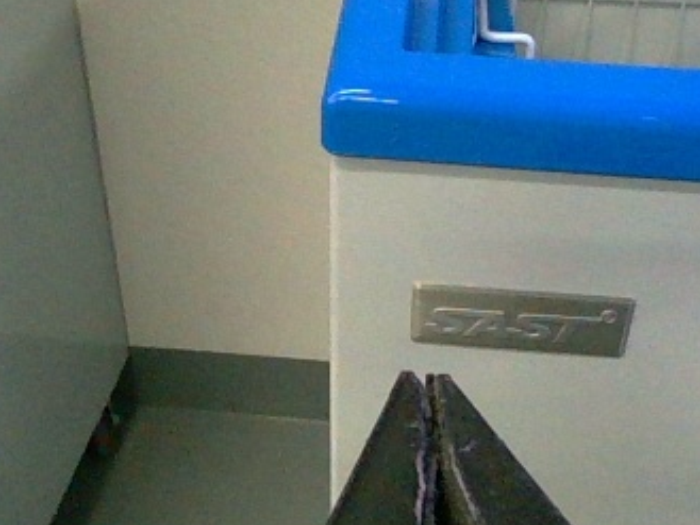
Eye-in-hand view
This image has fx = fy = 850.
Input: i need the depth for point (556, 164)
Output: It's roughly 24.4 centimeters from the lens.
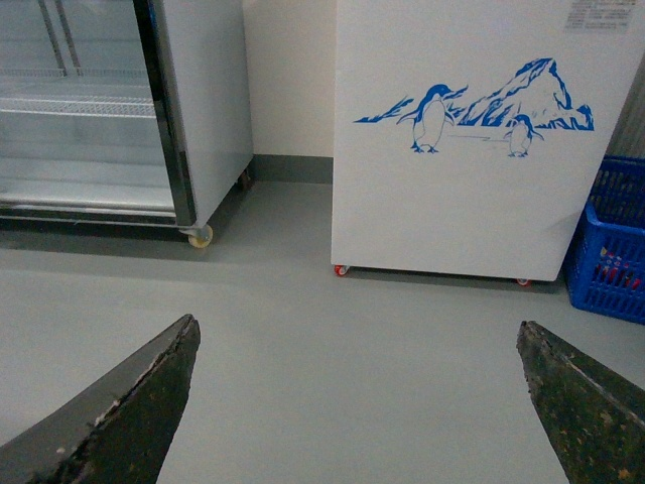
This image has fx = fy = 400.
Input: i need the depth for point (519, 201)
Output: It's roughly 78.7 centimeters from the lens.
